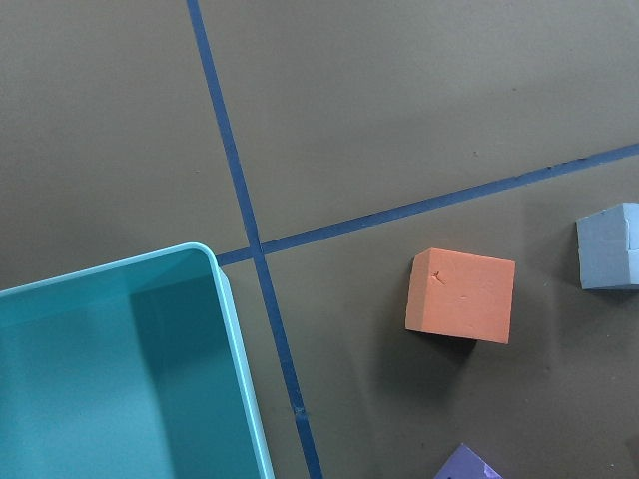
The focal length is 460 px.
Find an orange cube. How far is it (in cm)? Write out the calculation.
Position in the image: (460, 294)
Edges: (410, 287), (512, 302)
Apparent size = √((512 − 410)² + (302 − 287)²) = 103 px
Physical size ≈ 7.6 cm
Distance = focal length × physical size ÷ apparent size = 460 × 7.6 ÷ 103 = 33.9 cm
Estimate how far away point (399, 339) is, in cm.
38.5
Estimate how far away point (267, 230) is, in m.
0.39
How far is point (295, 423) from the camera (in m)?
0.37
